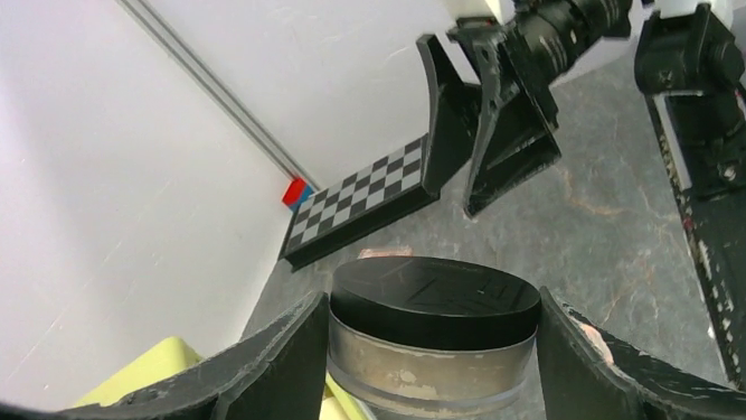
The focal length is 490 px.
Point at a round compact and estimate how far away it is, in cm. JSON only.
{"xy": [433, 317], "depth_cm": 11.8}
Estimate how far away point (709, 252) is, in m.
0.453
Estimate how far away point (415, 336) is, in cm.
11.9
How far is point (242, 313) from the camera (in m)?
0.879
